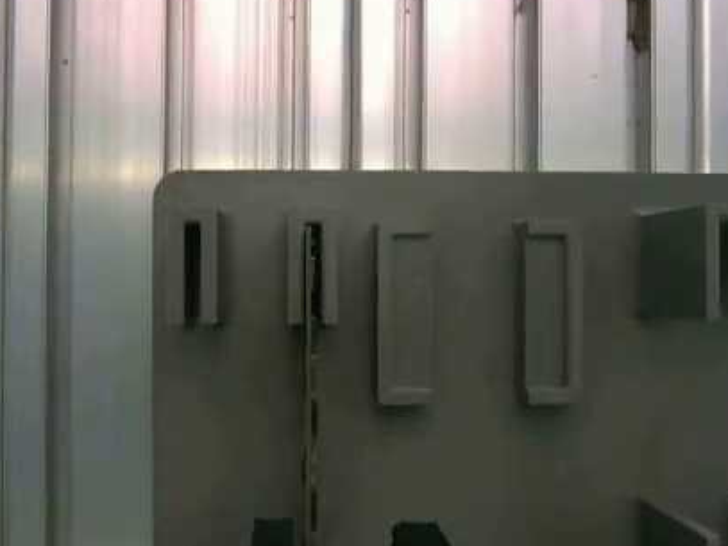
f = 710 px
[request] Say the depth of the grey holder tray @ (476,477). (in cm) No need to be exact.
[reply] About 24 cm
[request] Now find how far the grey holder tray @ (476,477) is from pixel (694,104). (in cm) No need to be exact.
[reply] About 15 cm
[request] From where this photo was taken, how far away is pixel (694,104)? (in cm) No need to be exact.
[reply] About 26 cm
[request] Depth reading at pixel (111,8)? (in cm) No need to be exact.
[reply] About 23 cm
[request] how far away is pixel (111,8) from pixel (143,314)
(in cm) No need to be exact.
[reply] About 11 cm
